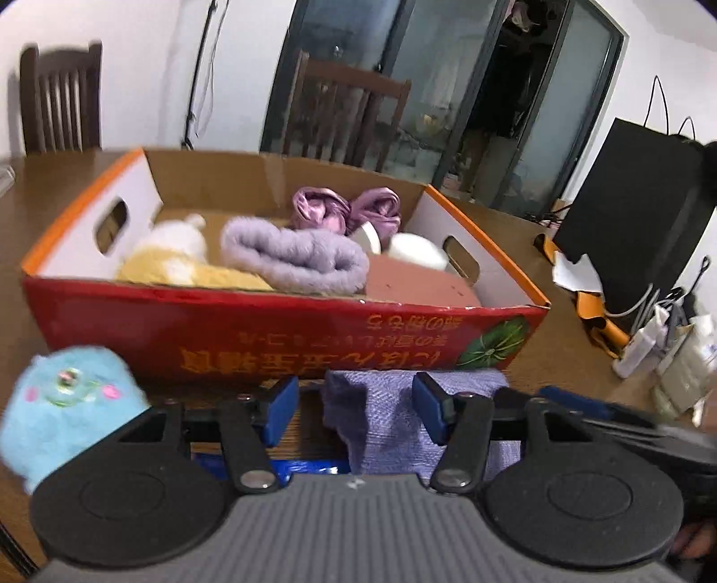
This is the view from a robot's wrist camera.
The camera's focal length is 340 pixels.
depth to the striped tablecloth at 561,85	Not in frame.
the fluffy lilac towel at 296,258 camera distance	20 centimetres.
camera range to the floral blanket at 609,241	Can't see any floral blanket.
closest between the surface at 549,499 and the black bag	The surface at 549,499.
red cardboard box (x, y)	269,332
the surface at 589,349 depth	33 centimetres.
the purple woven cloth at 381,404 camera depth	14 centimetres.
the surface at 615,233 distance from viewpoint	45 centimetres.
